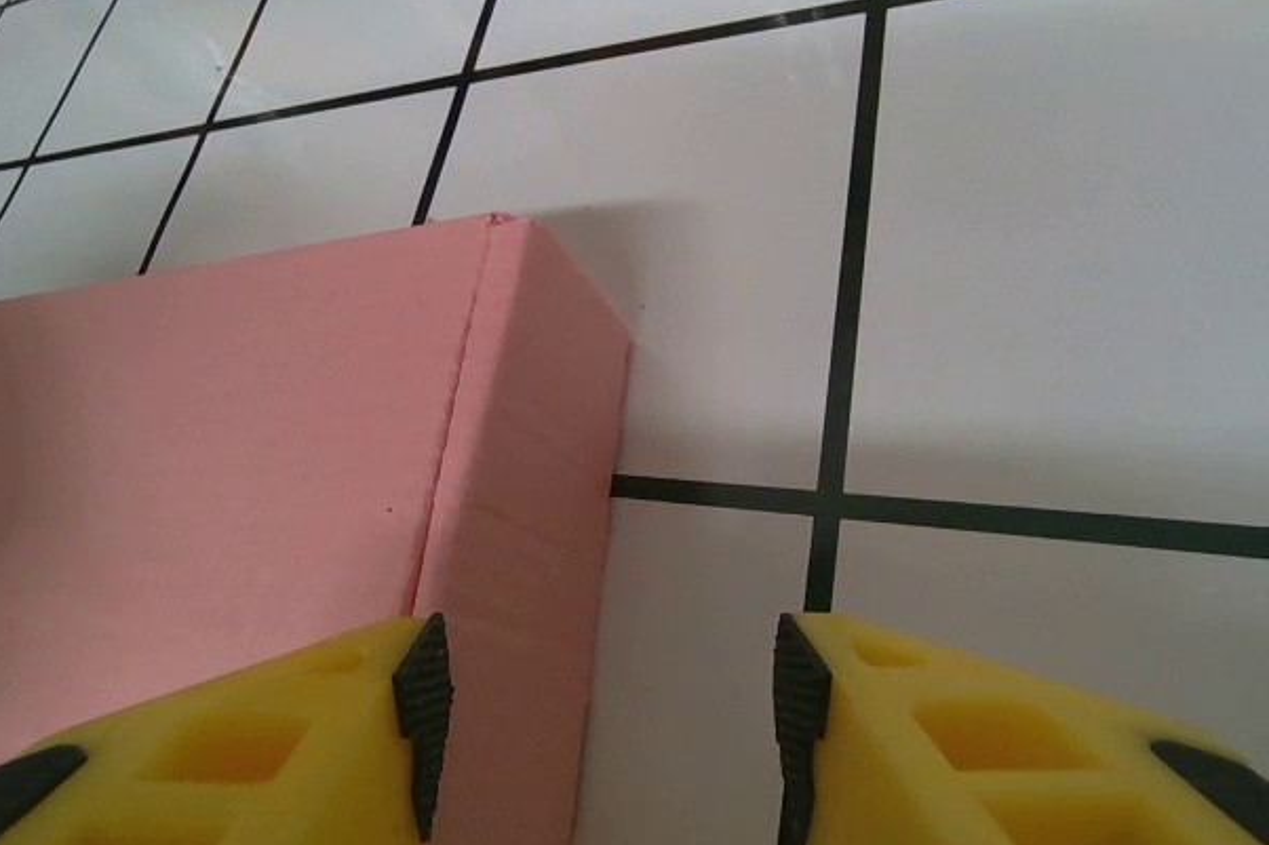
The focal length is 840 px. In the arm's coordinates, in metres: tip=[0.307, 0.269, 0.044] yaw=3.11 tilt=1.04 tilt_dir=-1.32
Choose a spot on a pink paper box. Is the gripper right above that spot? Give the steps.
Pink paper box: at (194, 473)
Going straight down, the gripper lands at: (719, 698)
Gap right in the picture ≈ -0.067 m
Gap up in the picture ≈ 0.032 m
Picture right, in the arm's axes = (cos(yaw), sin(yaw)) = (cos(3.11), sin(3.11)) = (-1.000, 0.032)
Picture up, in the arm's axes = (-sin(yaw), cos(yaw)) = (-0.032, -1.000)
Move = gap right × picture right + gap up × picture up = -0.067 × (-1.000, 0.032) + 0.032 × (-0.032, -1.000) = (0.066, -0.034) m
Target = tip + move = (0.307, 0.269) + (0.066, -0.034) = (0.373, 0.235) m
Length of the move = √(0.066² + (-0.034)²) = 0.074 m
Lined up (within 0.02 m)? 0.074 ≥ 0.02, so no
